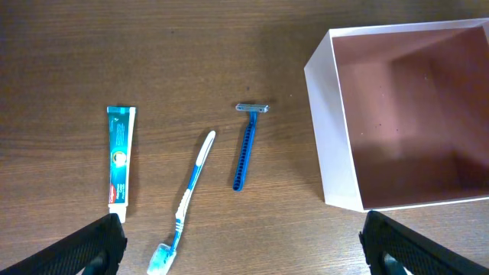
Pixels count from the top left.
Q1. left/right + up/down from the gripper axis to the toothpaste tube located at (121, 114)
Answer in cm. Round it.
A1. left by 16cm, down by 4cm

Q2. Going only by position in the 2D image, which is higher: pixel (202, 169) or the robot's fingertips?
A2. pixel (202, 169)

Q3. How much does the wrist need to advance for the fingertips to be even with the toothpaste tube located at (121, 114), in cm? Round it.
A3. approximately 23cm

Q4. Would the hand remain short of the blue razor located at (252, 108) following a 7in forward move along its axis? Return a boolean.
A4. true

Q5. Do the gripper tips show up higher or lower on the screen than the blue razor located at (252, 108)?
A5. lower

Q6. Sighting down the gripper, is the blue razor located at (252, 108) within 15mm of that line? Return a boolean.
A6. false

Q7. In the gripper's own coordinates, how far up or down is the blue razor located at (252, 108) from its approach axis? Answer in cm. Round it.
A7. down by 4cm

